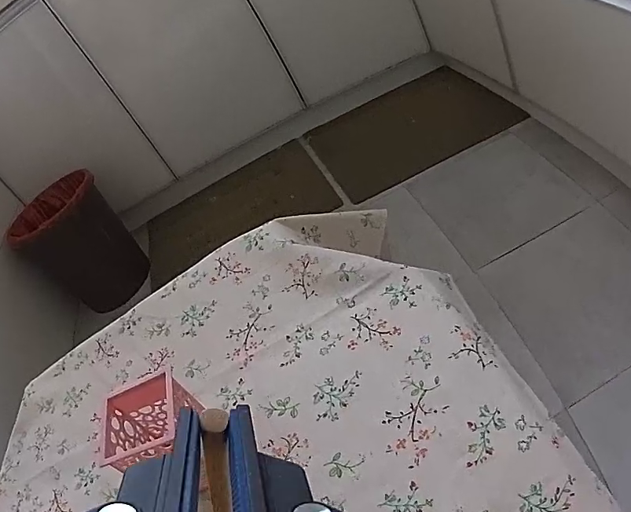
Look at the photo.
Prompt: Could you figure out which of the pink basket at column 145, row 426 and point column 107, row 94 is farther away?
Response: point column 107, row 94

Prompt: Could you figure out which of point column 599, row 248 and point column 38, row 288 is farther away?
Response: point column 38, row 288

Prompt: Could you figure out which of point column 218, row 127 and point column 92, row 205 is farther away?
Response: point column 218, row 127

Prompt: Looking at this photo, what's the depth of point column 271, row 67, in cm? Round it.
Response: 118 centimetres

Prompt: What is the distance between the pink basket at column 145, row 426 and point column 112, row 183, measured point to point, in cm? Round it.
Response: 98 centimetres

